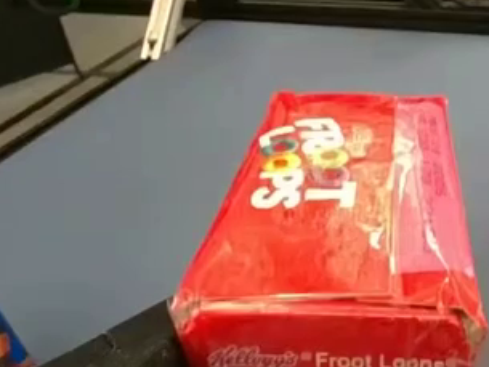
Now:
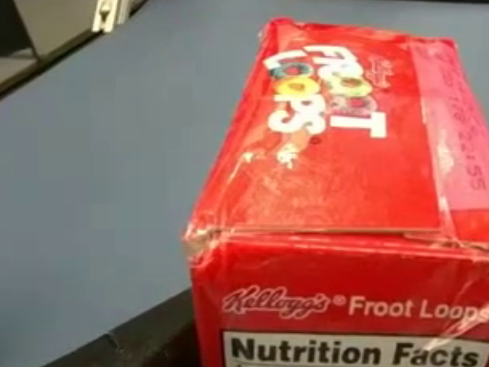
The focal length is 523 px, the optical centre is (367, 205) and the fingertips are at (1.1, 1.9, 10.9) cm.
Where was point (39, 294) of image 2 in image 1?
[92, 315]
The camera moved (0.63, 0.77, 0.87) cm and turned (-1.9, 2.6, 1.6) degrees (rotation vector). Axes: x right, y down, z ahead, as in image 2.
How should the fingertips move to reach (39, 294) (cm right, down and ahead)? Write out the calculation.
In image 1: (92, 315)
Lens distortion: small
Corrected for the turn = (92, 315) rotated by (1.9, -2.6, -1.6) degrees = (66, 308)
Shift in x = 66 - 39 = 27 px
Pixels from centre = 66 - 367 = -301 px
Depth = (focal length * move right - pixels from centre * move ahead) / shift = (523 * 0.63 - (-301) * 0.87) / 27 = (329.49 - (-261.87)) / 27 = 591.36 / 27 = 21.9 cm
Right of the camera ≈ -13.9 cm
Down from the camera ≈ 3.7 cm
Offset = (right, down, depth) - fingertips = (-13.9, 3.7, 21.9) - (1.1, 1.9, 10.9) = (-15.0, 1.8, 11.0) cm
Is that point where the fingertips would close? no
